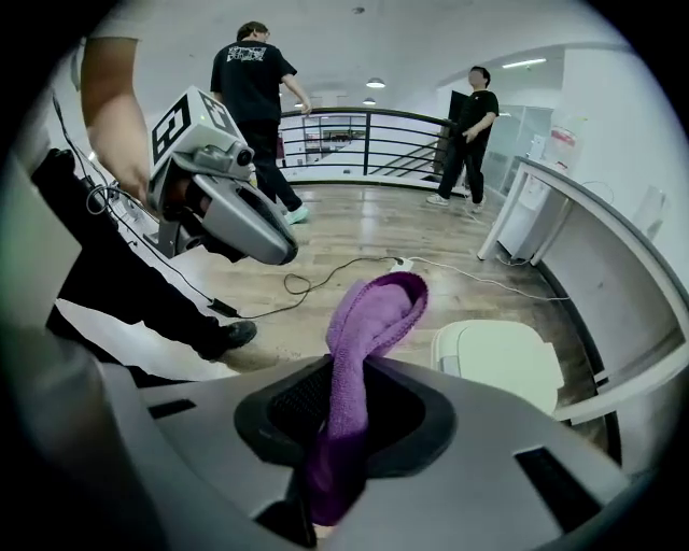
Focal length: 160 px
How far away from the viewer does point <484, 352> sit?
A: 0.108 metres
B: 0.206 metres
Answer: B
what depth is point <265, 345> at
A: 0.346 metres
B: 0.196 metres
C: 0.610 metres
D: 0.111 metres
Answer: C
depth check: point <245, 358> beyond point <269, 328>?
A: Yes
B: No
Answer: B
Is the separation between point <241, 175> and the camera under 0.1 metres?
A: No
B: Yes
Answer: A
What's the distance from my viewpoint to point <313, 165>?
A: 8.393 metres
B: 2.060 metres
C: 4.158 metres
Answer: B
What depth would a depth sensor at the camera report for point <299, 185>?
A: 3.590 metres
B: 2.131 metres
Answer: B
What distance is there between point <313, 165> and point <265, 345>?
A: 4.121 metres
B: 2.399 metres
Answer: B
